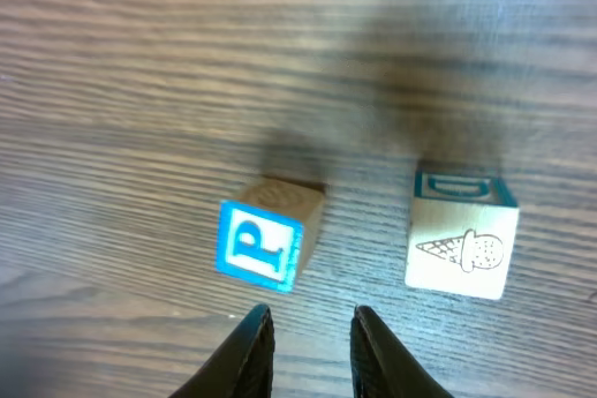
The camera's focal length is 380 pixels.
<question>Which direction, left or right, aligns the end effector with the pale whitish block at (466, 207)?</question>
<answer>Right.</answer>
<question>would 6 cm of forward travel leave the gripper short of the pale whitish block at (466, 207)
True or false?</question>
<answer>False</answer>
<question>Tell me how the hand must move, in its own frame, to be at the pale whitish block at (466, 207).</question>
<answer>Right 4.4 cm, up 2.2 cm, forward 2.3 cm.</answer>
